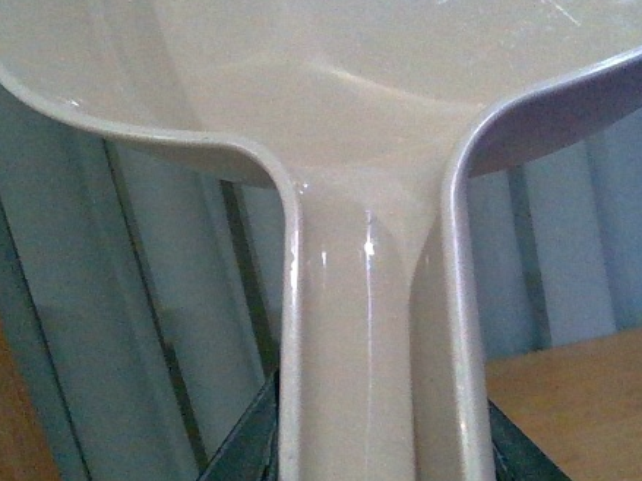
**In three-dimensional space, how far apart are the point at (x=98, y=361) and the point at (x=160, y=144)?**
Best guess: 0.721 m.

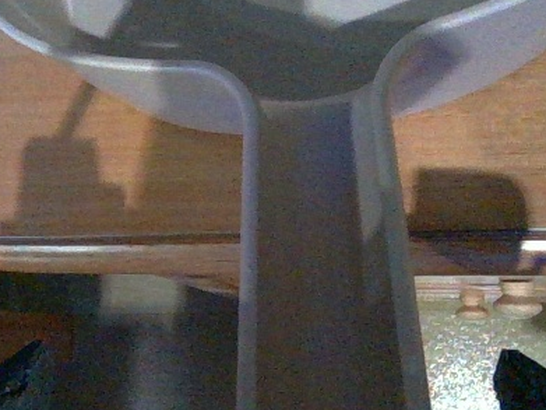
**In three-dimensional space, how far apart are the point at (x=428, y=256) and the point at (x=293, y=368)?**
Best guess: 0.086 m.

